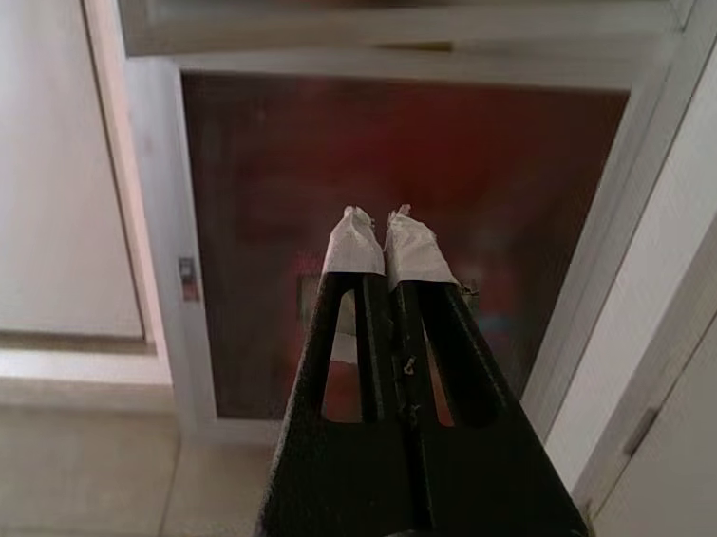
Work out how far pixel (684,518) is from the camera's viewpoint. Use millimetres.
Its depth is about 788 millimetres.

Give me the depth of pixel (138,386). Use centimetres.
The camera is 135.0 centimetres from pixel (138,386).

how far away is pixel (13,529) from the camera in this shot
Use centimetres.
Close to 114.8 centimetres.

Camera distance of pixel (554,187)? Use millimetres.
It's 838 millimetres away.

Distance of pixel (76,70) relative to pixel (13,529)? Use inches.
I get 34.2 inches.

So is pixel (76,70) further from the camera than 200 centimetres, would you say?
Nope.

